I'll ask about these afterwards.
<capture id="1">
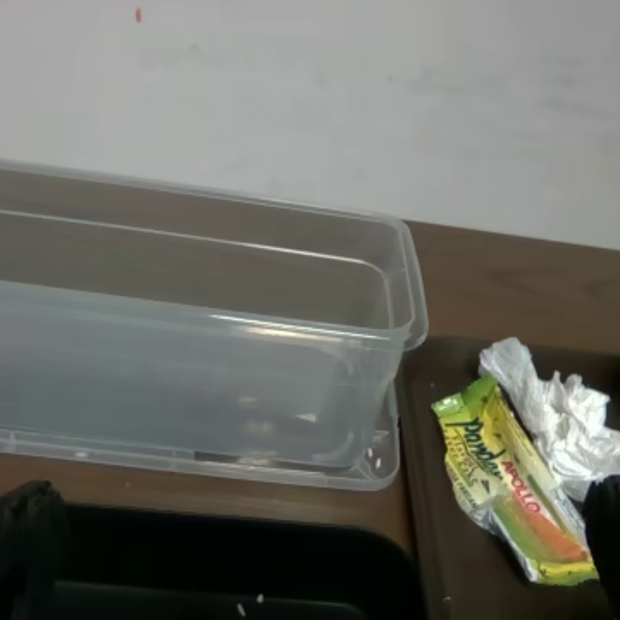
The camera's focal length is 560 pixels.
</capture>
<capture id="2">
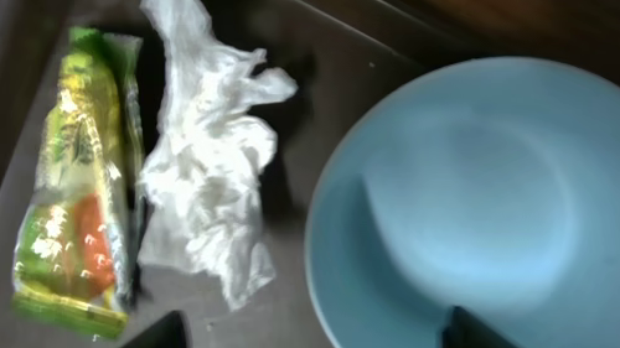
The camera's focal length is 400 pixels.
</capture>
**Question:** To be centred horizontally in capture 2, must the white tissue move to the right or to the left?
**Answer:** Right

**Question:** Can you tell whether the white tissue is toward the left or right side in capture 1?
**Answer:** Right

